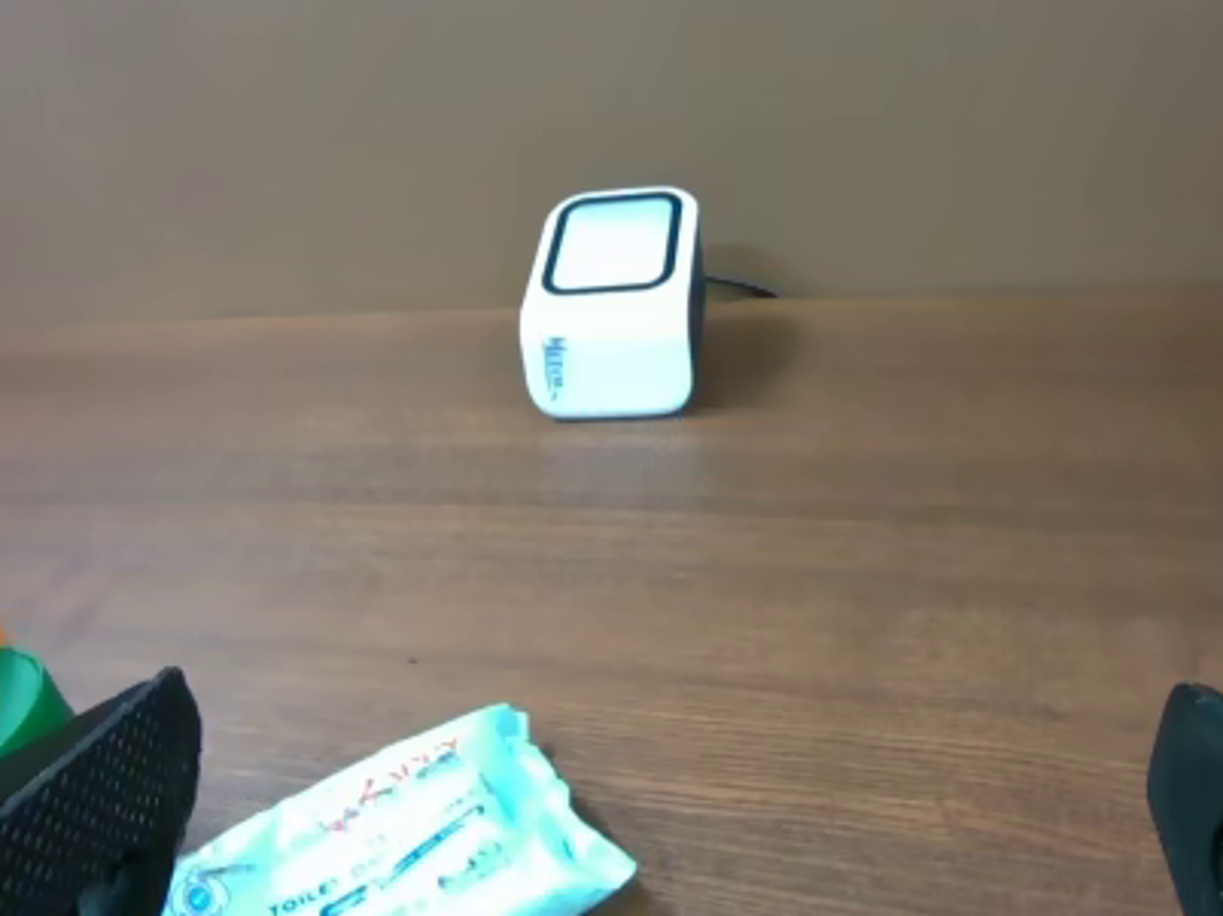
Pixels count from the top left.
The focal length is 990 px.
If I put my fingers on the left side of the teal wipes packet @ [397, 835], from the camera's view, are they between the teal wipes packet @ [397, 835] and the white barcode scanner?
no
If I drag the white barcode scanner straight away from the teal wipes packet @ [397, 835], which way does it move in the image, left or right?
right
Moving at the same steady speed straight from the camera, which could the gripper reach first, the teal wipes packet @ [397, 835] or the white barcode scanner?
the teal wipes packet
